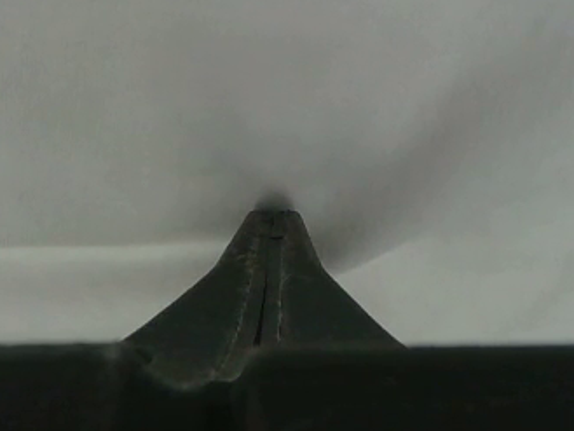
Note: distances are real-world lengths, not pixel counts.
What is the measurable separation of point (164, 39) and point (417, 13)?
0.046m

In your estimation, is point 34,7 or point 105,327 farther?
point 105,327

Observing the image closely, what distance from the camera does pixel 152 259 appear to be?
0.156 metres

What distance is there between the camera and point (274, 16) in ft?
0.391

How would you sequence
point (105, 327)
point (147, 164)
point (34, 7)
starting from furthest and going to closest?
point (105, 327)
point (147, 164)
point (34, 7)

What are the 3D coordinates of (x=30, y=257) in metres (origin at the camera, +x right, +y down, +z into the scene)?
(-0.057, 0.009, 0.154)

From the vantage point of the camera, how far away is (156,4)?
0.117 meters

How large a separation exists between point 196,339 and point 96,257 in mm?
79

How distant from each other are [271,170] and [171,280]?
3.9 cm

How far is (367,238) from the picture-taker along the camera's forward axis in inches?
6.12

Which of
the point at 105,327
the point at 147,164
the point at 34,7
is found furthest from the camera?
the point at 105,327

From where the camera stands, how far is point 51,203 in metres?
0.145

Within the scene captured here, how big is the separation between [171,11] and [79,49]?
0.019 meters

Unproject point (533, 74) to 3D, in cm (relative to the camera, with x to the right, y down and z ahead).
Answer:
(4.8, -2.7, 12.9)

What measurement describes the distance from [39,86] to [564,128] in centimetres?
10.4

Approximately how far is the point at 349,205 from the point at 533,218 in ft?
0.139

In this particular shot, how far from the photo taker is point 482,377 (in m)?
0.034

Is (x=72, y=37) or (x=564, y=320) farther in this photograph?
(x=564, y=320)

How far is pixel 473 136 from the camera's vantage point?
0.138 meters

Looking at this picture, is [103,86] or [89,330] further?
[89,330]

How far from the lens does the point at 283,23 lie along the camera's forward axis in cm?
12.0

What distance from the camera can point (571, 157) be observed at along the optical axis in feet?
0.470

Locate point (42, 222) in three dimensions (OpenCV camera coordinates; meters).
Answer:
(-0.052, 0.001, 0.148)
